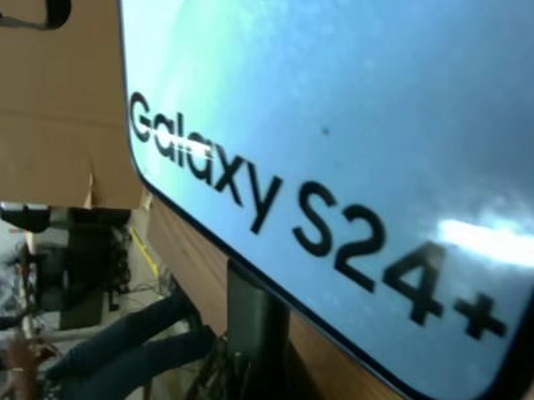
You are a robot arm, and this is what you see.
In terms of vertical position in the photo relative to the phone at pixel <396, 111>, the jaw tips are further down.
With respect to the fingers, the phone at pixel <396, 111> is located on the right.
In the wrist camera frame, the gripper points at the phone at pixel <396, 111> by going up.
